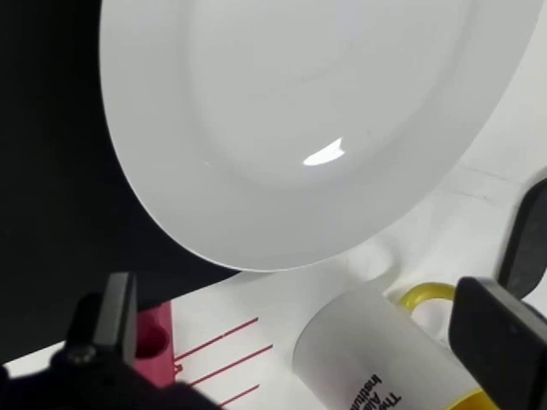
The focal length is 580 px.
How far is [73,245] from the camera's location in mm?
249

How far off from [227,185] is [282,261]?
0.175 ft

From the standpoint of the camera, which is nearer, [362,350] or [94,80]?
[94,80]

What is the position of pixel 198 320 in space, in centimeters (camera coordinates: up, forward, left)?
(-6.5, 32.4, 4.3)

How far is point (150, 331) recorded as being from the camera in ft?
0.971

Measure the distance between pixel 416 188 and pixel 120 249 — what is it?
6.70 inches

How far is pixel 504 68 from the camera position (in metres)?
0.337

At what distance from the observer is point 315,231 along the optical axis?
30.8cm

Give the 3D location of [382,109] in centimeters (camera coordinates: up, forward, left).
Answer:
(4.9, 31.9, -5.5)

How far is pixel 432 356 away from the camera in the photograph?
0.356 m

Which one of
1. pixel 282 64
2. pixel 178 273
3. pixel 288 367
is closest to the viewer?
pixel 282 64

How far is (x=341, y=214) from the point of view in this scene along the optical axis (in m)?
0.319

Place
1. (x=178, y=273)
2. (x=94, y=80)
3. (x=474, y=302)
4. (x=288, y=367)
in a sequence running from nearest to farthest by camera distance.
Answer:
(x=474, y=302), (x=94, y=80), (x=178, y=273), (x=288, y=367)

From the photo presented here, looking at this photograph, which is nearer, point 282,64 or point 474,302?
point 474,302

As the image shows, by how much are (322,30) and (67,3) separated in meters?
0.117

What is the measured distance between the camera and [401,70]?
31.4cm

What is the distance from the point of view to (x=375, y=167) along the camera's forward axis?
0.328 m

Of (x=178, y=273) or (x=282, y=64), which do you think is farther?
(x=178, y=273)

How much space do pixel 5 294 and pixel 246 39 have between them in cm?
15.2

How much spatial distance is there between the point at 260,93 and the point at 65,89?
0.088 meters

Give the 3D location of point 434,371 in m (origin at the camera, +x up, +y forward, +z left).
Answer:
(-0.094, 0.345, -0.089)

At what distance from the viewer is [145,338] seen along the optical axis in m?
0.295

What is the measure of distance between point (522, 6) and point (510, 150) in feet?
0.393
